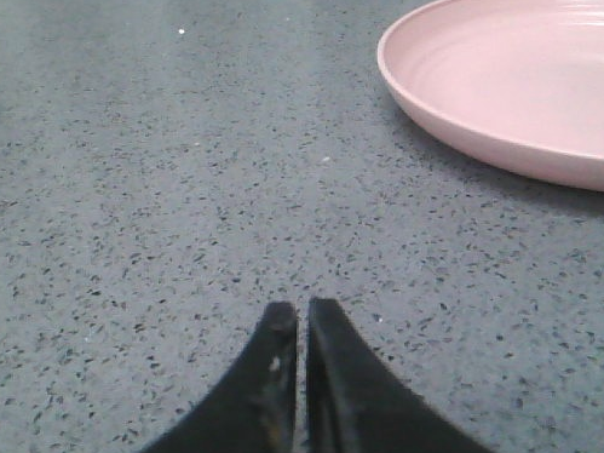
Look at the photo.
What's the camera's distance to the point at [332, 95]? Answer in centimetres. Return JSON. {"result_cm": 31.0}
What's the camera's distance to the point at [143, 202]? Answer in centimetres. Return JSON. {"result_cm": 24.1}
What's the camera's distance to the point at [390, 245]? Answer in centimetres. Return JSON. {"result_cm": 20.9}
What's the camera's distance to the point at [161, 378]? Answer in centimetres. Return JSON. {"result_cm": 17.0}
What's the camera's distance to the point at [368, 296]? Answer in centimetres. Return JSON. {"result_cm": 19.0}
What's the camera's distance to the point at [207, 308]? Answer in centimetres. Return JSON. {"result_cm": 19.1}
